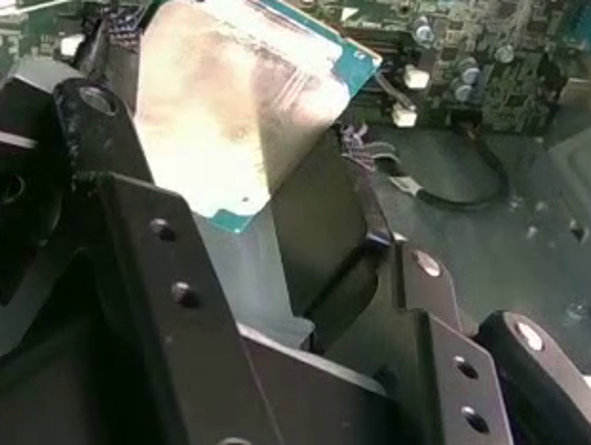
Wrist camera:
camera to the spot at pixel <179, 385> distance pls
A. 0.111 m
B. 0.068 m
B
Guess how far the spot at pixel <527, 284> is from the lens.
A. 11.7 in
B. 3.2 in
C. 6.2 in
A
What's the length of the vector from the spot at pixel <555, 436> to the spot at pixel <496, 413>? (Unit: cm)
1.7 cm.
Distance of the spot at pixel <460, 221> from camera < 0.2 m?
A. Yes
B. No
B
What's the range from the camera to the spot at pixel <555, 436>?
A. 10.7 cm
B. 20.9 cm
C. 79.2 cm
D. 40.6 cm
A
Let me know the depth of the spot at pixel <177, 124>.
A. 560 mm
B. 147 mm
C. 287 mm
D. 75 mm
B
